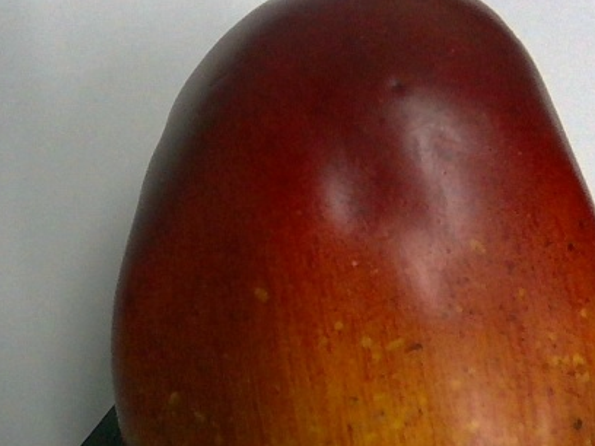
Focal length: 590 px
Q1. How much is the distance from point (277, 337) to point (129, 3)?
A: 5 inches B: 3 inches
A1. B

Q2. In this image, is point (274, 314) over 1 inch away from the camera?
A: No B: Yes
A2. B

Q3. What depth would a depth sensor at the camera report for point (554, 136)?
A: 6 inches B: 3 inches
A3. B

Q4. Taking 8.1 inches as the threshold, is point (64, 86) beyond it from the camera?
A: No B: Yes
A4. A

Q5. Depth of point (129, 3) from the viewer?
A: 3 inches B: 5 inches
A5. B

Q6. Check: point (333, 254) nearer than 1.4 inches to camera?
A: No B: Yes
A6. A

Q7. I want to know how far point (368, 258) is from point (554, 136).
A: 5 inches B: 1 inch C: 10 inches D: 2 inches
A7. B

